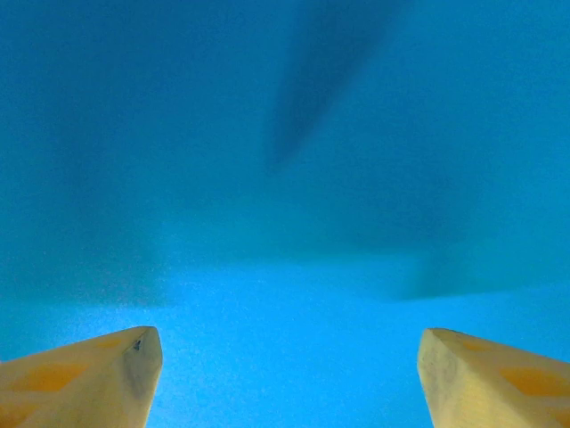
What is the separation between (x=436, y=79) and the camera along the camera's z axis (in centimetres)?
8.0

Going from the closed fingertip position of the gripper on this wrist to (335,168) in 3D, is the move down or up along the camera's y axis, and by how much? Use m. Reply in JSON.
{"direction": "up", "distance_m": 0.041}

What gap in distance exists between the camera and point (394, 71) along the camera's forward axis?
7.9 centimetres

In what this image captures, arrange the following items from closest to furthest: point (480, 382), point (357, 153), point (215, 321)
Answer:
point (480, 382) < point (357, 153) < point (215, 321)

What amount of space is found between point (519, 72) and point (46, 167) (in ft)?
0.38

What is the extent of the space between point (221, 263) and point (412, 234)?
0.05 m

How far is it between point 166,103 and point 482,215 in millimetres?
86

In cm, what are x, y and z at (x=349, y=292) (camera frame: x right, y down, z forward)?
(1.9, 2.3, 10.4)

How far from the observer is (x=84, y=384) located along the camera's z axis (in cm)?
6.3

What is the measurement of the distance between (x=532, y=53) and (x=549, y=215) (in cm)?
4.3

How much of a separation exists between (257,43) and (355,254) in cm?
6.0

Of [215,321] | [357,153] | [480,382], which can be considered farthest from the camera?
[215,321]

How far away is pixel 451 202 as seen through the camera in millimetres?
92

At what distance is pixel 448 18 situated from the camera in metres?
0.07

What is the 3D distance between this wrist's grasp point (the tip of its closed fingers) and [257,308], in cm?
1.5

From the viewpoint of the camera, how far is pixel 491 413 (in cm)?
6.3

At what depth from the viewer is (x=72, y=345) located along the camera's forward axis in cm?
7.9

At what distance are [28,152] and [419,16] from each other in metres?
0.10

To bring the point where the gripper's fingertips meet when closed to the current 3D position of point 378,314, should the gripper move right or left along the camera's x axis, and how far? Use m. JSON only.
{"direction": "right", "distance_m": 0.028}

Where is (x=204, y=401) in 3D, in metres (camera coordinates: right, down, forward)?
(-0.029, 0.067, 0.124)

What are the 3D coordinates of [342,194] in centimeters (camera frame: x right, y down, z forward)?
(1.5, -0.5, 9.1)

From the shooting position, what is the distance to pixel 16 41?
0.249 ft

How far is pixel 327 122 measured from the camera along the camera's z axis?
8.4cm

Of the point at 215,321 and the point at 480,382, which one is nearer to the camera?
the point at 480,382

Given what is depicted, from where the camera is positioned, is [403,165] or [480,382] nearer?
[480,382]

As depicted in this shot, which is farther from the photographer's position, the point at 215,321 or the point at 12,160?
the point at 215,321

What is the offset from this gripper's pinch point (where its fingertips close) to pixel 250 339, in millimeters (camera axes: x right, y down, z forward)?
(-12, 10, 17)
